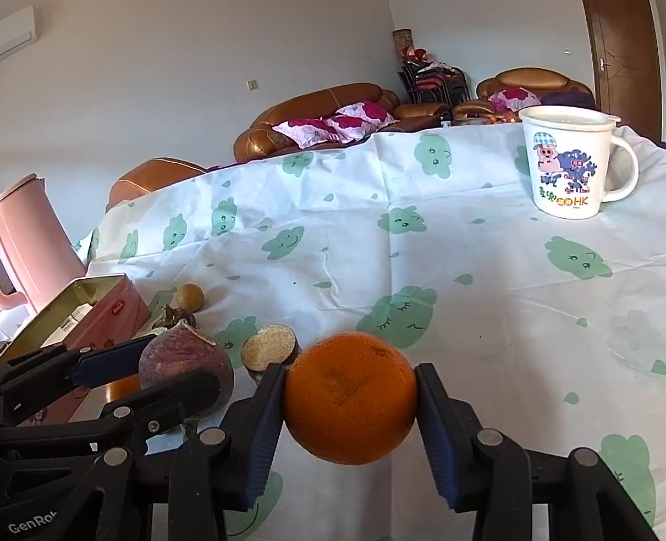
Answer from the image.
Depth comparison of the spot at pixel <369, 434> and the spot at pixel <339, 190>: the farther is the spot at pixel <339, 190>.
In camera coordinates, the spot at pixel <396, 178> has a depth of 39cm.
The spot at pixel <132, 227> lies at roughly 49cm from the camera.
